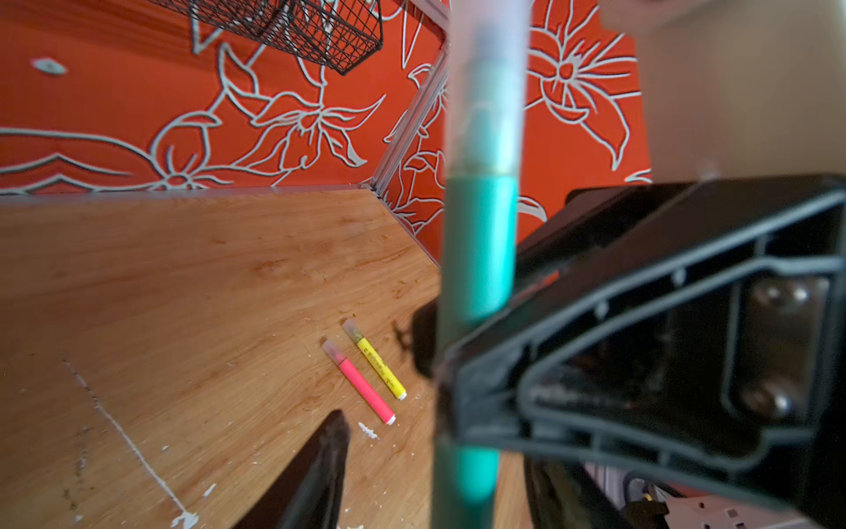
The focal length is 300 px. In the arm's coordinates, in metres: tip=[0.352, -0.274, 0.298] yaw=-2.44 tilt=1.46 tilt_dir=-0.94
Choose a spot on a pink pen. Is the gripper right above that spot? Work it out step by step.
Pink pen: at (383, 410)
Going straight down, the gripper lands: below the picture
Offset right in the picture ≈ 0.095 m
Offset up in the picture ≈ 0.163 m
Picture right, in the arm's axes = (cos(yaw), sin(yaw)) = (cos(-2.44), sin(-2.44)) = (-0.764, -0.645)
Picture up, in the arm's axes = (-sin(yaw), cos(yaw)) = (0.645, -0.764)
Move = offset right × picture right + offset up × picture up = 0.095 × (-0.764, -0.645) + 0.163 × (0.645, -0.764) = (0.033, -0.186) m
Target = tip + move = (0.352, -0.274) + (0.033, -0.186) = (0.385, -0.460) m
Distance to move = √(0.033² + (-0.186)²) = 0.189 m
Lined up (within 0.02 m)? 0.189 ≥ 0.02, so no
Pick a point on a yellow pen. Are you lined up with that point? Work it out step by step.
Yellow pen: at (365, 348)
Going straight down, the gripper lands: below the picture
Offset right in the picture ≈ 0.055 m
Offset up in the picture ≈ 0.239 m
Picture right, in the arm's axes = (cos(yaw), sin(yaw)) = (cos(-2.44), sin(-2.44)) = (-0.764, -0.645)
Picture up, in the arm's axes = (-sin(yaw), cos(yaw)) = (0.645, -0.764)
Move = offset right × picture right + offset up × picture up = 0.055 × (-0.764, -0.645) + 0.239 × (0.645, -0.764) = (0.112, -0.218) m
Target = tip + move = (0.352, -0.274) + (0.112, -0.218) = (0.464, -0.492) m
Distance to move = √(0.112² + (-0.218)²) = 0.245 m
Lined up (within 0.02 m)? 0.245 ≥ 0.02, so no
